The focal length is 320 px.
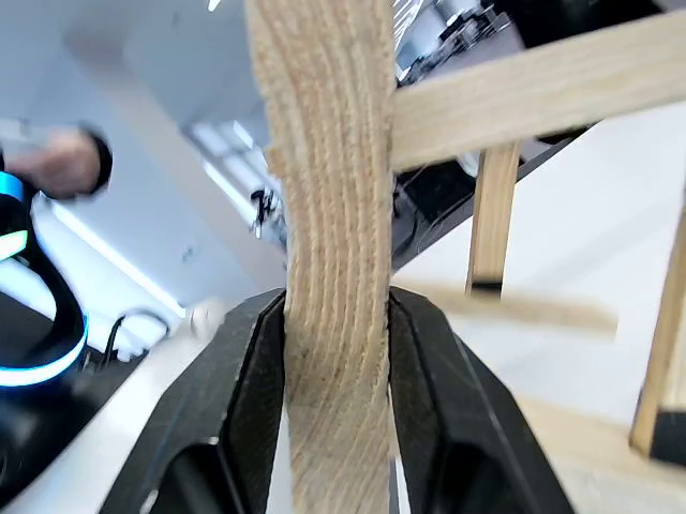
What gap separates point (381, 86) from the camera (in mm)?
81

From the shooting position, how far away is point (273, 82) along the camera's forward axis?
0.081 metres

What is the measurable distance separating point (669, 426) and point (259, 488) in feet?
0.434

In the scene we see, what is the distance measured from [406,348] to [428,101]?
65mm

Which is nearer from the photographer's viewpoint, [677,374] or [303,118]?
[303,118]

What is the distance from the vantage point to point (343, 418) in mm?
90

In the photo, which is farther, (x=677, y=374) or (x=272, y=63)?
(x=677, y=374)

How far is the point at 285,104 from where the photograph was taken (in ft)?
0.269

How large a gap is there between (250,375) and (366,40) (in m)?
0.081

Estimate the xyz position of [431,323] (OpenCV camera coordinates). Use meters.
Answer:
(0.021, 0.010, 0.072)

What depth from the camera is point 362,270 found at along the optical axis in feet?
0.273

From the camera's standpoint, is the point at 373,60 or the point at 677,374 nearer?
the point at 373,60

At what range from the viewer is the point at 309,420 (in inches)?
3.56

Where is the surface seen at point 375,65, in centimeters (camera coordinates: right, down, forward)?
(0.9, -5.2, 8.0)

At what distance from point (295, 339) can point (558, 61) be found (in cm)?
9.9

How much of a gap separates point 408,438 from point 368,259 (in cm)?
4.2

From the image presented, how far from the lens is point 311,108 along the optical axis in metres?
0.082

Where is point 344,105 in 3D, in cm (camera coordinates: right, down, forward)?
(0.1, -4.3, 8.1)

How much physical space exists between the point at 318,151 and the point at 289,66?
0.069 ft

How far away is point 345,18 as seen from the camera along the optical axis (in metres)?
0.078

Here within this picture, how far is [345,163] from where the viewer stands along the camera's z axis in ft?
0.270
